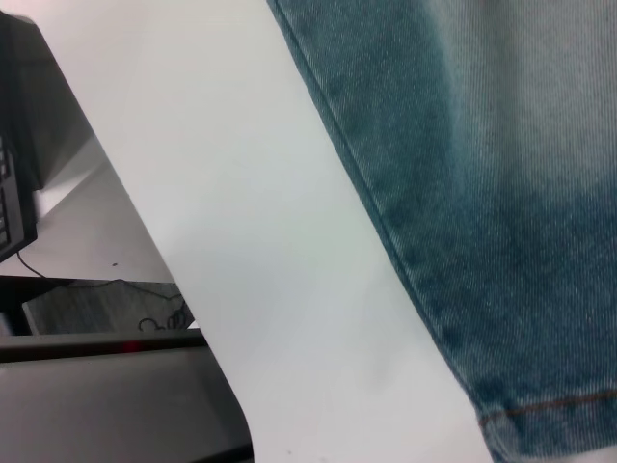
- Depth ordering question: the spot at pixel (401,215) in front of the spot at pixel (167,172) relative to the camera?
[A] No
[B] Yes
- [B]
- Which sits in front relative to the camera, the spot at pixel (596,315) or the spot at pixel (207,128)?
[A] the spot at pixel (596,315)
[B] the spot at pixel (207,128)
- [A]
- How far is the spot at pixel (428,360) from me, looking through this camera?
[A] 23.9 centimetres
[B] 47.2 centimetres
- [A]
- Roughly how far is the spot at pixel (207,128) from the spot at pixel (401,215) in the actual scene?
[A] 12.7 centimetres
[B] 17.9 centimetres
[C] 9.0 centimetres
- [A]
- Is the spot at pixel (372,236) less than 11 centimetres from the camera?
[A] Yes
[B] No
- [B]
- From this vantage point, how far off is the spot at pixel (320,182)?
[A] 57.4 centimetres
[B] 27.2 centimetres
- [B]
